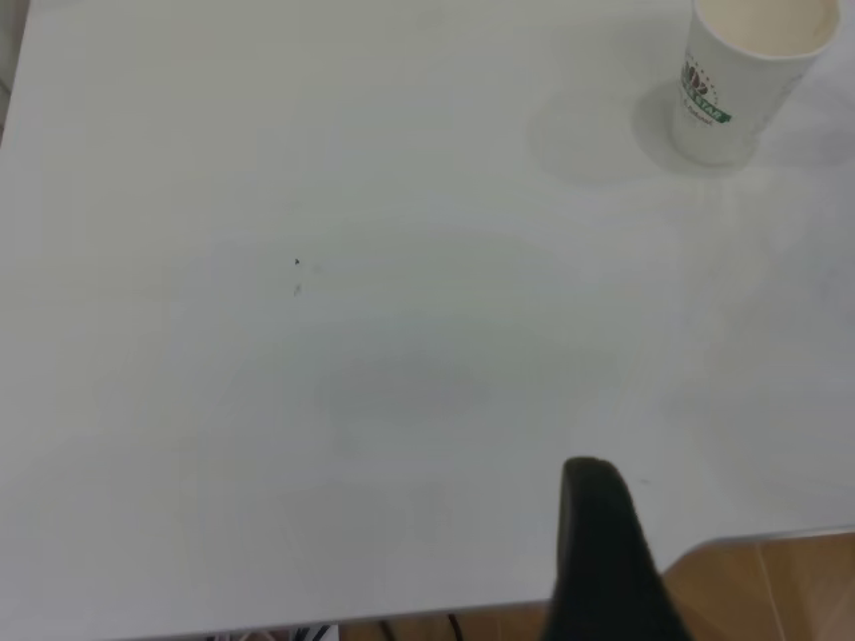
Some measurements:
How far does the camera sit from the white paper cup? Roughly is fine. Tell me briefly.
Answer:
Roughly 471 millimetres.
